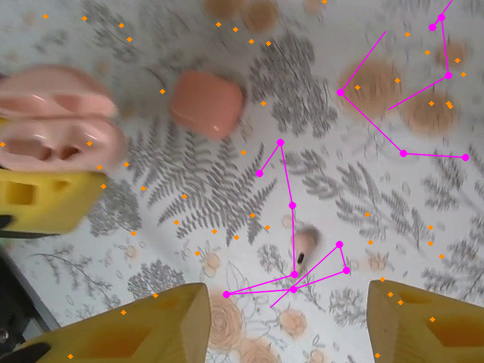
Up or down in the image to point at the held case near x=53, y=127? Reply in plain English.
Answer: That's a move up.
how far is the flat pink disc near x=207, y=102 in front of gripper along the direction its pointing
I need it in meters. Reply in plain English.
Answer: Looks like 0.195 m.
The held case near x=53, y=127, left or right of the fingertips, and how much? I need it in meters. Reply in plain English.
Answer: 0.094 m left, more or less.
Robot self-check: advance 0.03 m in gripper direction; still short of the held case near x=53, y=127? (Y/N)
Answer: Y.
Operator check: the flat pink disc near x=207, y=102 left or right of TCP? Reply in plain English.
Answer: Left for the flat pink disc near x=207, y=102.
